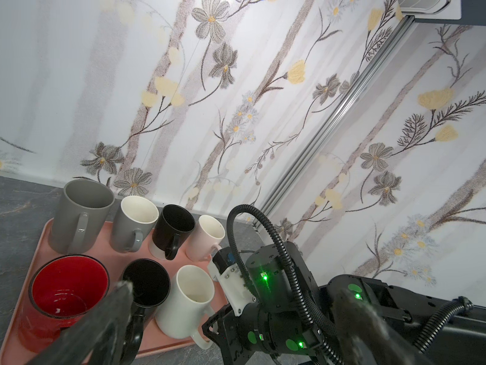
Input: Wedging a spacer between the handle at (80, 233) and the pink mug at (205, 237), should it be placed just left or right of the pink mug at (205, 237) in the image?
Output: Left
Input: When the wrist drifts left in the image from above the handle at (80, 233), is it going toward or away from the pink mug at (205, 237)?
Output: Away from
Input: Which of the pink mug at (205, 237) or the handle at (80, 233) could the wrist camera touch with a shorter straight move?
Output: The handle
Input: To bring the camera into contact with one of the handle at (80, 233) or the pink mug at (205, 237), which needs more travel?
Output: The pink mug
